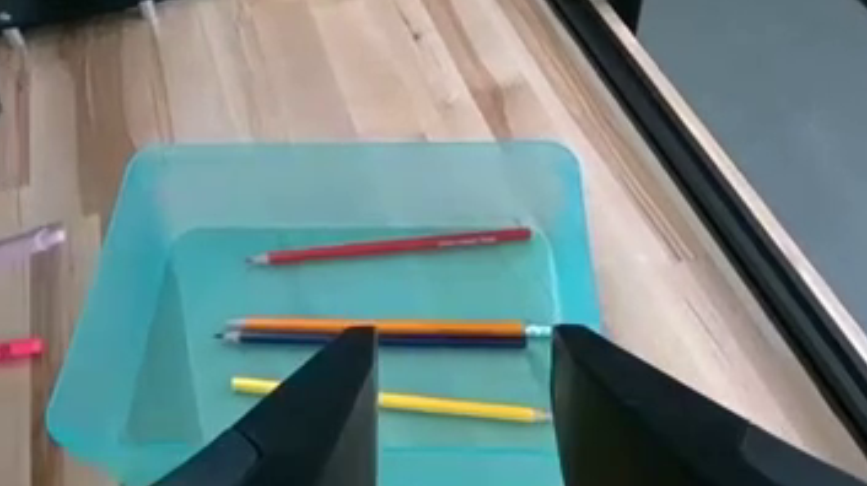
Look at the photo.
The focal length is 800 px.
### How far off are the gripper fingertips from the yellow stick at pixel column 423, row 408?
approximately 32.5 centimetres

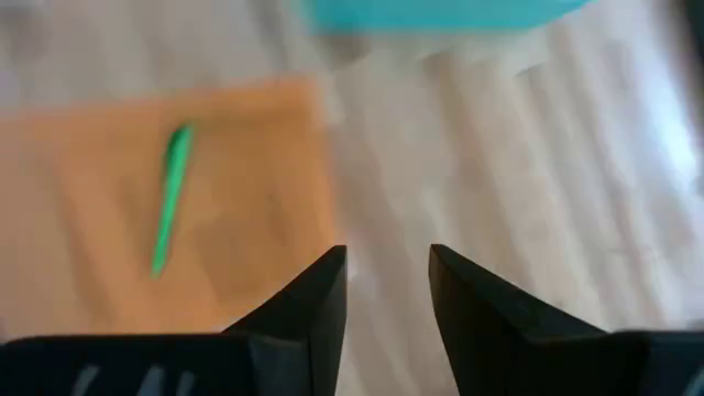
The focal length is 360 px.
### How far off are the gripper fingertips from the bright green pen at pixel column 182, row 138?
approximately 28.7 centimetres

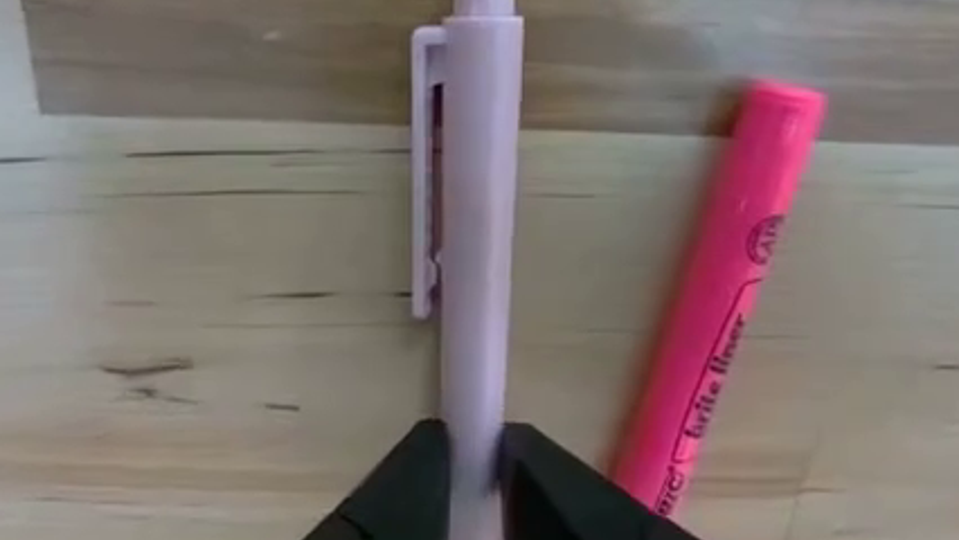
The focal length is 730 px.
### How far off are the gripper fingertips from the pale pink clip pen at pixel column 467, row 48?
approximately 5.8 centimetres

